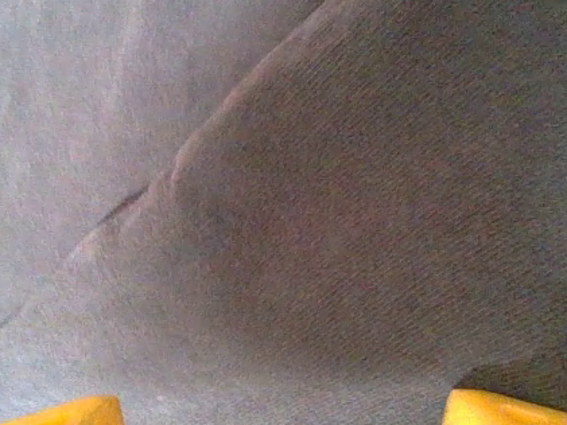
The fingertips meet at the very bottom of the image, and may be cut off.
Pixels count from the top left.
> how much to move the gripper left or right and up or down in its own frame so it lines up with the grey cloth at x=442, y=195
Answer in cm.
2.7 centimetres right, 3.6 centimetres up
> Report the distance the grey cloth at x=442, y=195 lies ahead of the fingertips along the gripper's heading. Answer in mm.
17 millimetres
